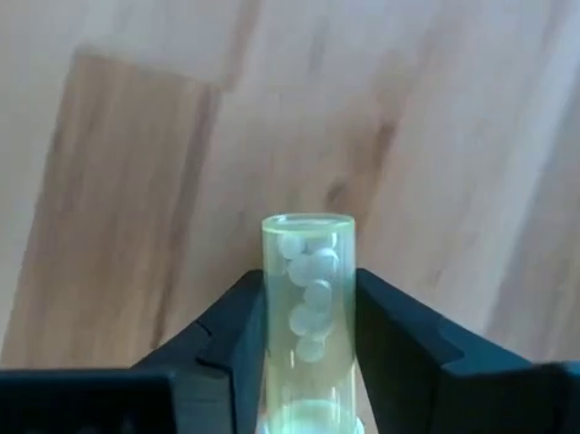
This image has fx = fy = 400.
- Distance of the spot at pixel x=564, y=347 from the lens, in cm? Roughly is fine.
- Approximately 12 centimeters.
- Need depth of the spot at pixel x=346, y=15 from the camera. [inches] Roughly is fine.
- The spot at pixel x=346, y=15 sits about 4 inches away.
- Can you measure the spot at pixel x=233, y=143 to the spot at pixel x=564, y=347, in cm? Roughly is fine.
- I get 11 centimeters.
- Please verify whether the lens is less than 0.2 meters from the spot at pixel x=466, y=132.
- Yes.
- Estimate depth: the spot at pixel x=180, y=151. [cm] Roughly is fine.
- Its depth is about 10 centimeters.
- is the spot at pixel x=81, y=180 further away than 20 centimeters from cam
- No.
